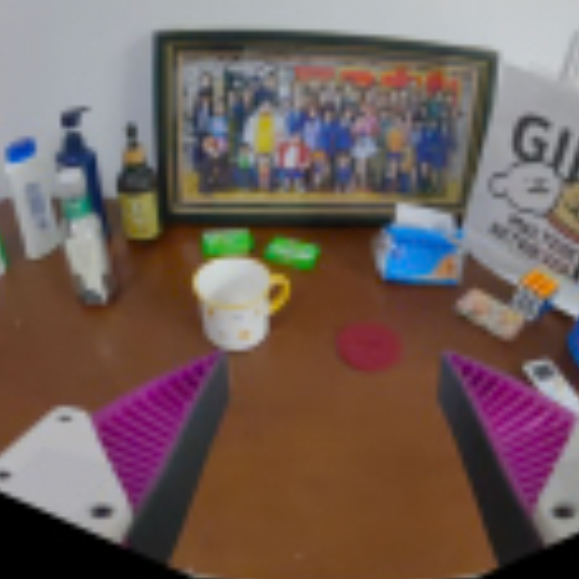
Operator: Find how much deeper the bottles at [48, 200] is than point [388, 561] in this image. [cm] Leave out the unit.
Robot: 28.9
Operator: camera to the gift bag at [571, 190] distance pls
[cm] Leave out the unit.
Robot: 54.7
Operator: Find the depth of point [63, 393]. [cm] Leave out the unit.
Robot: 50.2
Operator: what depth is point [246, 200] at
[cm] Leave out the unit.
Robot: 78.3
